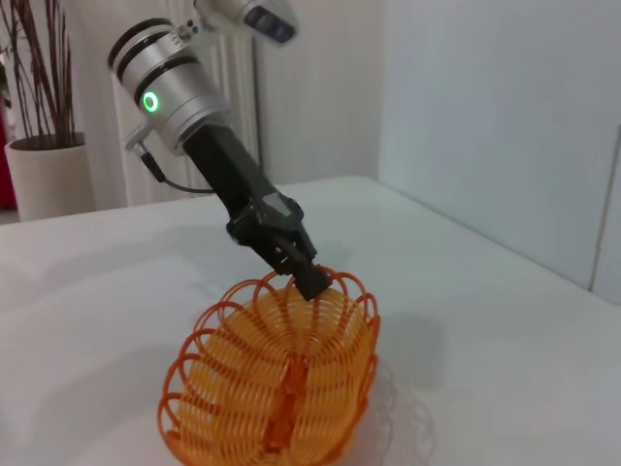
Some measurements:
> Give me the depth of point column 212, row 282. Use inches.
21.7 inches.
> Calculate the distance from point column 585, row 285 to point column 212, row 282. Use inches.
13.3 inches.
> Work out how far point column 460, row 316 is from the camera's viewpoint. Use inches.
19.0 inches.
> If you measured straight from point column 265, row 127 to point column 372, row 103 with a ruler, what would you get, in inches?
26.5 inches.
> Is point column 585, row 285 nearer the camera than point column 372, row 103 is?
Yep.
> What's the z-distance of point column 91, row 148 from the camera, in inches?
70.3 inches.
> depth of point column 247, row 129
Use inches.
69.0 inches.
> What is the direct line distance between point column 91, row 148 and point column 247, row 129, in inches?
18.8 inches.
